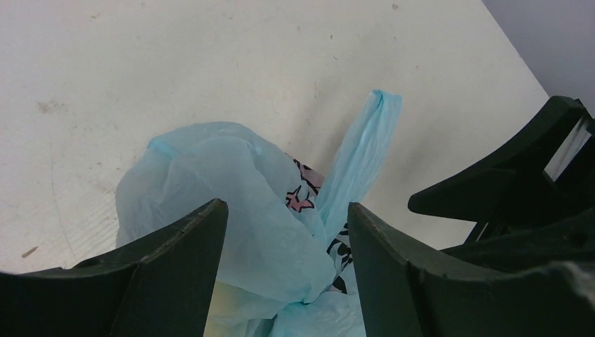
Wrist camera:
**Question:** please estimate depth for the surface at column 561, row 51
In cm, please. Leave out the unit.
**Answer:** 52.3

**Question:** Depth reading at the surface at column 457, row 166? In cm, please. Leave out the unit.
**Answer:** 44.6

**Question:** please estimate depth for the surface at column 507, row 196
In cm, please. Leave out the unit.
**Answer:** 22.0

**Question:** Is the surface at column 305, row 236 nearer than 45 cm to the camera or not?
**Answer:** Yes.

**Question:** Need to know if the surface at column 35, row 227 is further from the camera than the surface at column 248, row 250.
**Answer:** Yes.

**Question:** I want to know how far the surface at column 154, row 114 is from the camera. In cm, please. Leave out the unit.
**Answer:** 30.7

